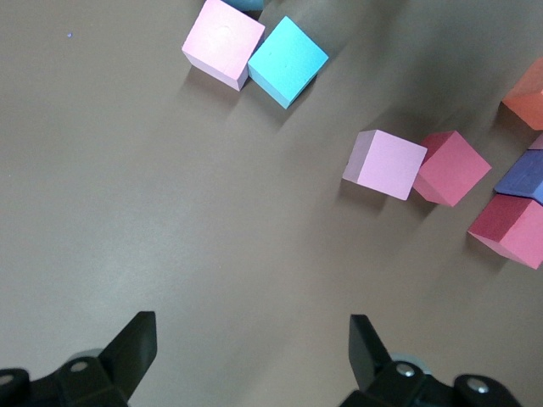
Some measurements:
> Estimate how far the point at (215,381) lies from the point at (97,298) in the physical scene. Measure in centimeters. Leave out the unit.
19.6
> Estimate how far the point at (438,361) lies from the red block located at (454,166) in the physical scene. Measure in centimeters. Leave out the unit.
28.1
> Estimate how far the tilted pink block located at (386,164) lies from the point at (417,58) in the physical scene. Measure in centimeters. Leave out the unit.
15.0
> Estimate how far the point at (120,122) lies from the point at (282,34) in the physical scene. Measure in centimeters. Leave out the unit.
21.7
